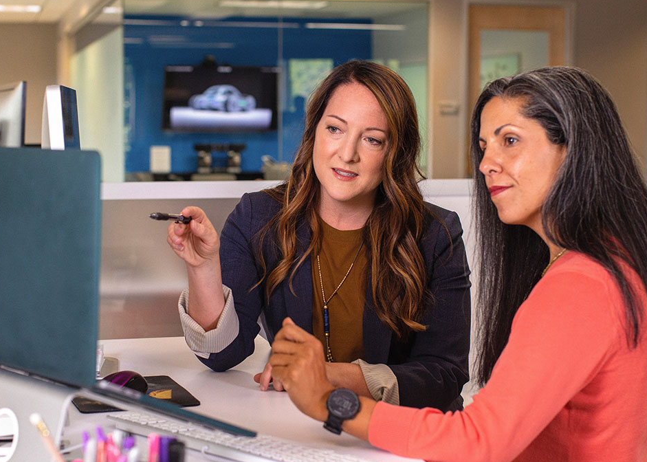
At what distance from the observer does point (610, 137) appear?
1258 millimetres

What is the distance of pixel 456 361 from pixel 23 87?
1.21m

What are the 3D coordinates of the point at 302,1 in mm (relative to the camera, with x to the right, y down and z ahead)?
(-189, -2092, 7578)

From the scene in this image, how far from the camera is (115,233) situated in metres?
2.91

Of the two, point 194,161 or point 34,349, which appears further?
point 194,161

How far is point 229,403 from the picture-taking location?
1560 mm

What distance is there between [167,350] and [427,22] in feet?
20.7

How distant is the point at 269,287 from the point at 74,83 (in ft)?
36.9

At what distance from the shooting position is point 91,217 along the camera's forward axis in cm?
95

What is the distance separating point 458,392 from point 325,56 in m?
6.31

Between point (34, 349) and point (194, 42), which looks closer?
point (34, 349)

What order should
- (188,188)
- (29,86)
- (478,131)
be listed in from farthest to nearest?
(29,86), (188,188), (478,131)

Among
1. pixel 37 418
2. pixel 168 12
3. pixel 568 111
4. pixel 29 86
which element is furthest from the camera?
pixel 29 86

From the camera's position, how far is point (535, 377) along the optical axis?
1.13 meters

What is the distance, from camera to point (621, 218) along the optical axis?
1.26 meters

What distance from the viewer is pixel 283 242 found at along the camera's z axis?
6.22ft

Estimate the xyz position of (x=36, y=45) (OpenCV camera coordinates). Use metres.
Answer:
(-4.77, -3.07, 13.66)

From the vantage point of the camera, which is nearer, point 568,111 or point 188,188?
point 568,111

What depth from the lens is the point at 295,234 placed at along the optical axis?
1906mm

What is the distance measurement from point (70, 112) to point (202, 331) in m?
0.51

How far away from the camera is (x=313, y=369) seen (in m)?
1.27

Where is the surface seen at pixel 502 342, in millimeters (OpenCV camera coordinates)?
(331, 206, 1552)

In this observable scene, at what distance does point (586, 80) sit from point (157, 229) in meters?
1.90
